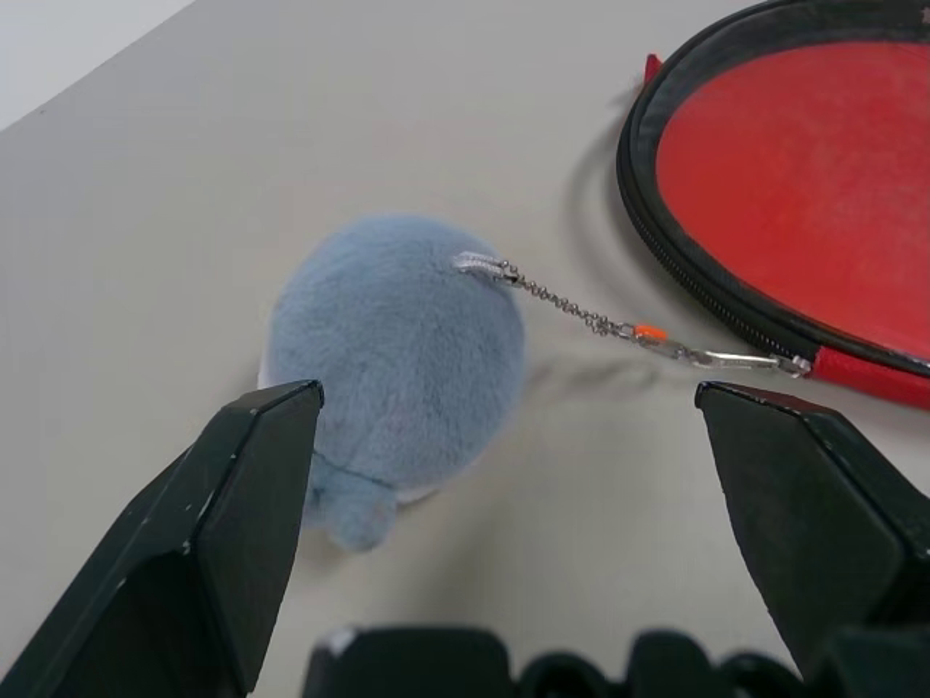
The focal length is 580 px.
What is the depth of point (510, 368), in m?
0.14
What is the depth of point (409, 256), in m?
0.13
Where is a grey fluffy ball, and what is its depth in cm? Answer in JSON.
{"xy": [395, 349], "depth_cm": 12.8}
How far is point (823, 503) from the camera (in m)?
0.07
